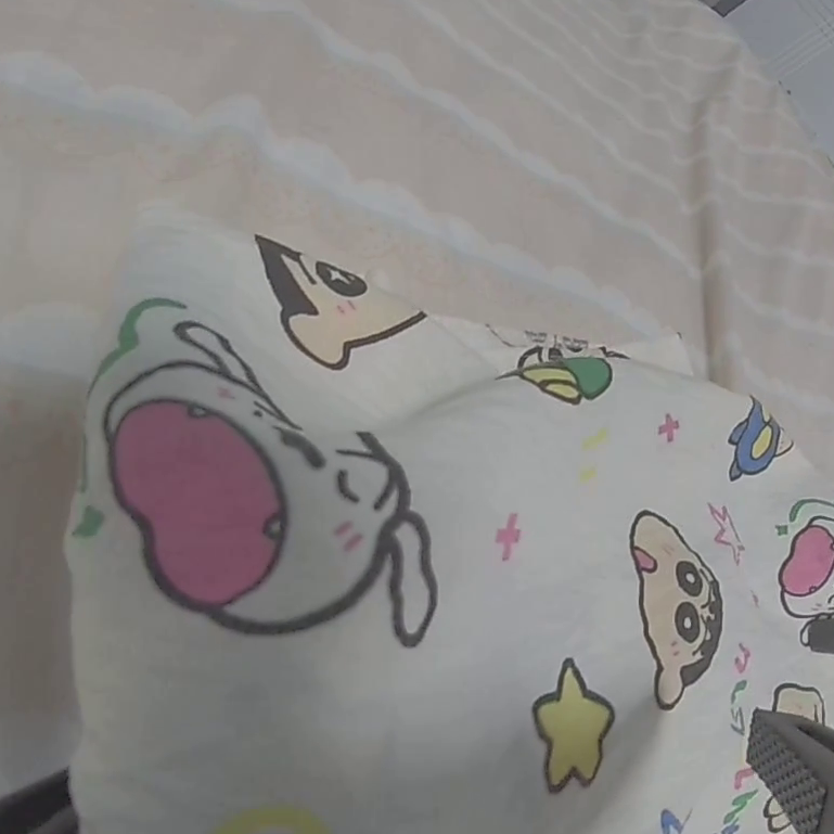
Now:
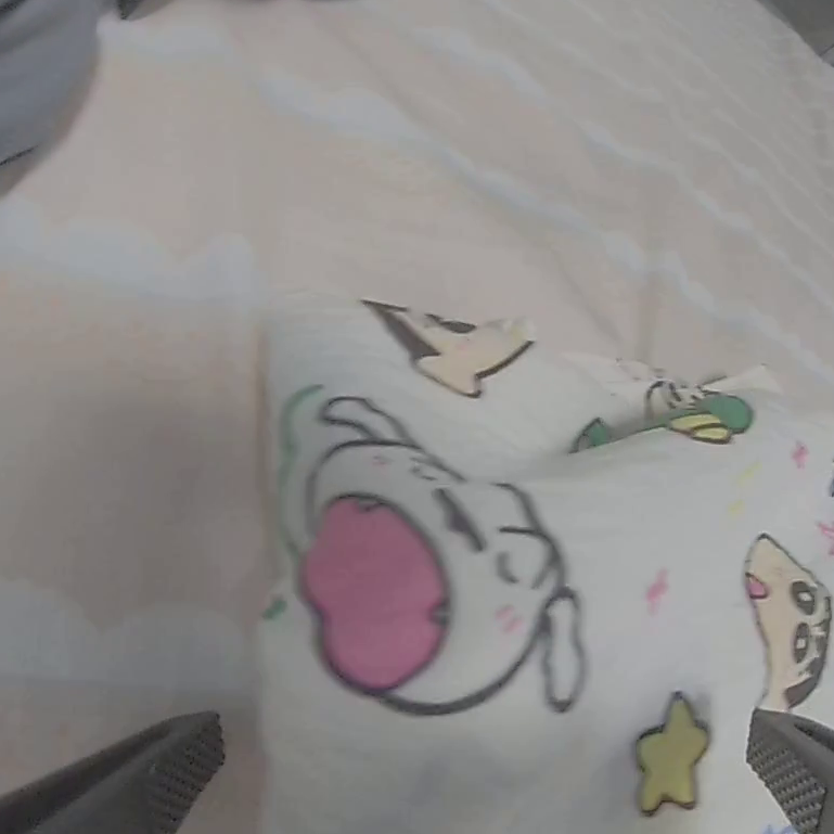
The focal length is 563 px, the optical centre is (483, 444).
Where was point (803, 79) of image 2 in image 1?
out of view
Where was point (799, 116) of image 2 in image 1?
[608, 18]
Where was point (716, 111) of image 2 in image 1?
out of view
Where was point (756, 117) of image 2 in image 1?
out of view
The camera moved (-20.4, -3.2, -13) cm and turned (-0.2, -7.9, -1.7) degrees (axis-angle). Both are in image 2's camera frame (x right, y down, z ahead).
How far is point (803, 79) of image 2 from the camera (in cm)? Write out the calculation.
Same point in image 1: out of view, so can't triangulate
Depth by eye: about 71.5 cm
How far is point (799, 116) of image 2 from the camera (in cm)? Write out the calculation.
Same point in image 1: (608, 18)
Lens distortion: too large to triangulate
Depth by eye: about 64.5 cm
